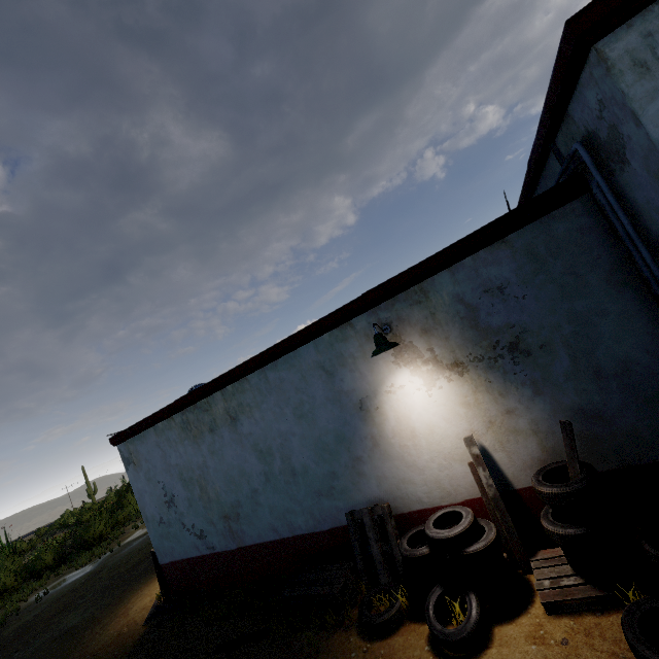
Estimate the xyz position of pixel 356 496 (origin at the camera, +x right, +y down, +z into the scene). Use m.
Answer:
(0.47, 2.87, 5.66)

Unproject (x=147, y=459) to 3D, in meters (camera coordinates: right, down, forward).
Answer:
(-4.50, 3.22, 8.16)

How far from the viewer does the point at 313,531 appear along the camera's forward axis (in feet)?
20.1

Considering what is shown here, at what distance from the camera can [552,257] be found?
4145mm

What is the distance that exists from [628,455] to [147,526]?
9.98 m

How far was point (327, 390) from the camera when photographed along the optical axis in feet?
18.8

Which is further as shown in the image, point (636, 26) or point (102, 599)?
point (102, 599)

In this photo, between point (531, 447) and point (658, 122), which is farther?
point (531, 447)

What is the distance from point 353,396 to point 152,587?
932 centimetres

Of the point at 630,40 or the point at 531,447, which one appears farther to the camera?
the point at 531,447

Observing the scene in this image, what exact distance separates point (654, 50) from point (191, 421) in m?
8.44

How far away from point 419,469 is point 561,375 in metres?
2.41

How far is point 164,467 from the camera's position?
25.9 feet

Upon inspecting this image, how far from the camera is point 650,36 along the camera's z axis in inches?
96.1

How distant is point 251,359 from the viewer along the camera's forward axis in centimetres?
632

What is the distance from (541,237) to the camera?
4176mm

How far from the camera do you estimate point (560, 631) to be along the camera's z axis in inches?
132

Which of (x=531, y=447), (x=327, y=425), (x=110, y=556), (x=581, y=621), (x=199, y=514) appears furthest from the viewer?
(x=110, y=556)

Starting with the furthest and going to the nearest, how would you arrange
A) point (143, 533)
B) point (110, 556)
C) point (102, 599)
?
point (143, 533) > point (110, 556) > point (102, 599)

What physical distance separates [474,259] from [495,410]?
2106mm

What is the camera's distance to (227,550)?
23.6ft

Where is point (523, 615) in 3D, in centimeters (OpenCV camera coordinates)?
(217, 320, 369)

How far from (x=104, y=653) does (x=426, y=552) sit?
26.1 feet
